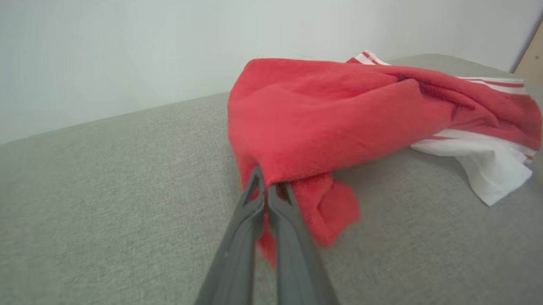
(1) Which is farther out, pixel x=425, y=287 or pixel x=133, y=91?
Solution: pixel x=133, y=91
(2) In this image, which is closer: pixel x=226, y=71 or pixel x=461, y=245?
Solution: pixel x=461, y=245
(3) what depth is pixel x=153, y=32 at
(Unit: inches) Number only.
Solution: 17.6
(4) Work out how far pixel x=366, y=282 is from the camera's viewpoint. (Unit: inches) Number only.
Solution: 5.5
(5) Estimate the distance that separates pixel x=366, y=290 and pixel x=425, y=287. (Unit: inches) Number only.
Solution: 1.6
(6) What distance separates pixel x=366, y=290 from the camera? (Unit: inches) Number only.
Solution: 5.4
